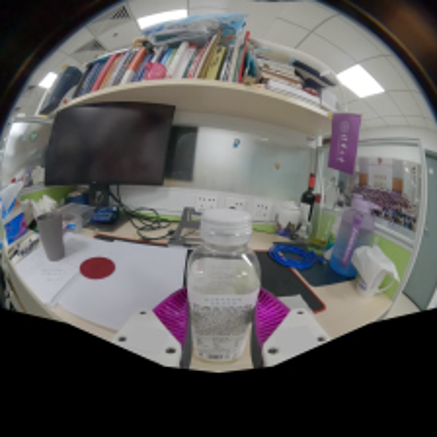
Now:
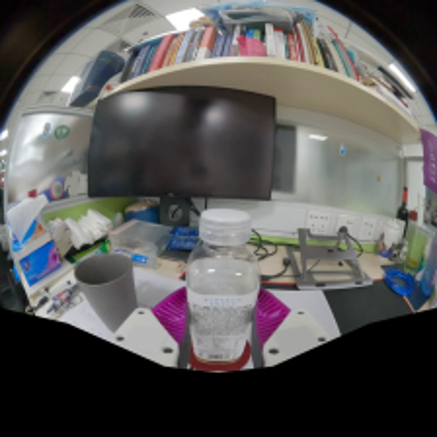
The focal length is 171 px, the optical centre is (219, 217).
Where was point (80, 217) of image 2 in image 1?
[38, 199]
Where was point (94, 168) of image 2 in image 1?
[50, 163]
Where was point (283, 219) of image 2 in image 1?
[178, 201]
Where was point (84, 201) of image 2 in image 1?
[41, 188]
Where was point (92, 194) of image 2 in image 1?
[48, 182]
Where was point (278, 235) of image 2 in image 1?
[174, 214]
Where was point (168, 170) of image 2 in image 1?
[93, 164]
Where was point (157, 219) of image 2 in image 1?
[86, 201]
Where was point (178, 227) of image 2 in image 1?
[100, 207]
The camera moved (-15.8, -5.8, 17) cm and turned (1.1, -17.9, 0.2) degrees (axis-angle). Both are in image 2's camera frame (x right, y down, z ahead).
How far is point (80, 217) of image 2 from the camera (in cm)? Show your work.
Match in image 1: (38, 199)
Lens distortion: too large to triangulate
Depth ≈ 37.9 cm
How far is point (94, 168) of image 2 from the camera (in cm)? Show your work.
Match in image 1: (50, 163)
Lens distortion: too large to triangulate
Depth ≈ 38.4 cm
